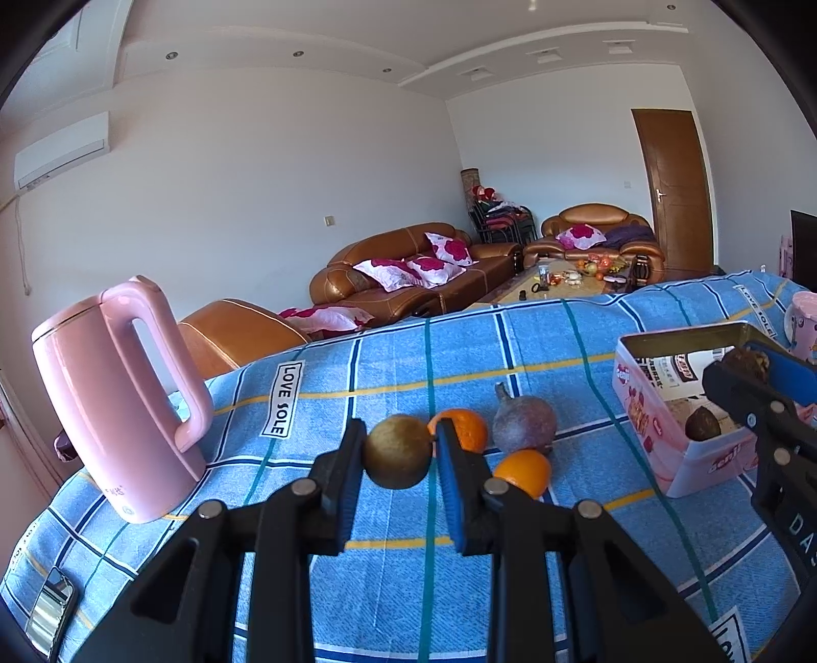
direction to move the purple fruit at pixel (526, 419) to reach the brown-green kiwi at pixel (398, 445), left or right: left
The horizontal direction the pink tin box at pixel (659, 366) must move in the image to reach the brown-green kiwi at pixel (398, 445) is left.
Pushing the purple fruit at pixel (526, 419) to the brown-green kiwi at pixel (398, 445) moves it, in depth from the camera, closer
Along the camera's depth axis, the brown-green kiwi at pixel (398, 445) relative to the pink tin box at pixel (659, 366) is closer.
